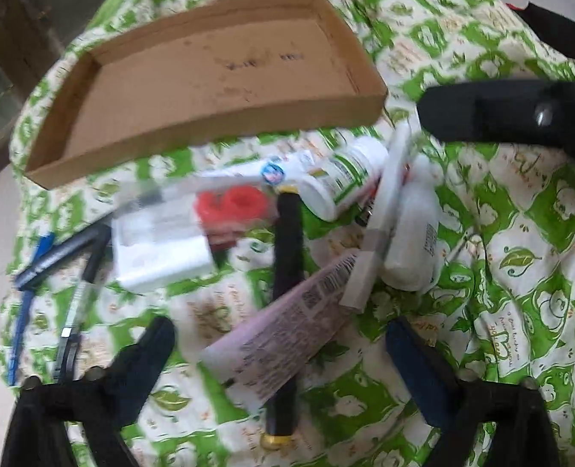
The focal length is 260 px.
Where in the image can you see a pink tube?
[284, 342]

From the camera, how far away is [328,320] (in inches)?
5.08

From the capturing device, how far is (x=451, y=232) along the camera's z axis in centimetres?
15.2

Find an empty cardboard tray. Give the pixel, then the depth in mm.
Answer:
(202, 80), 205 mm

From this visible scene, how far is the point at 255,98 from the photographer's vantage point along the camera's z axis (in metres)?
0.20

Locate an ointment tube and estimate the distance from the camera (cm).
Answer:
(267,168), 17.5 cm

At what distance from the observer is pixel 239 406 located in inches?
4.58

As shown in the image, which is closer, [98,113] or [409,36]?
[409,36]

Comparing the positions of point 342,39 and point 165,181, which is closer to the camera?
point 165,181

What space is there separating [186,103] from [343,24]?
0.564ft

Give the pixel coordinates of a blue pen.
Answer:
(24, 320)

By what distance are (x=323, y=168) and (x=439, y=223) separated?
85 mm

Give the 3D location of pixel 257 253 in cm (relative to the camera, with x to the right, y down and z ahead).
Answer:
(-1.8, 1.2, 15.5)

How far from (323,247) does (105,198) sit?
6.45 inches

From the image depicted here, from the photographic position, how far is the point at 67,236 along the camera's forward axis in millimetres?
152

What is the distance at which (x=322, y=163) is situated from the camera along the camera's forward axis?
0.518 feet

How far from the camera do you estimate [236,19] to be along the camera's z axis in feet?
0.79

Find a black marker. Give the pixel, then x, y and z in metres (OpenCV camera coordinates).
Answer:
(288, 248), at (0.001, 0.008, 0.148)

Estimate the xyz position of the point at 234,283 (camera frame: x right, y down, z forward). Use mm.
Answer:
(-31, 29, 147)

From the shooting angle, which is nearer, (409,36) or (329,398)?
(329,398)

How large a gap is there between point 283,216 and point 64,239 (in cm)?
17.3

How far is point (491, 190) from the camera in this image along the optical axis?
13.9 centimetres
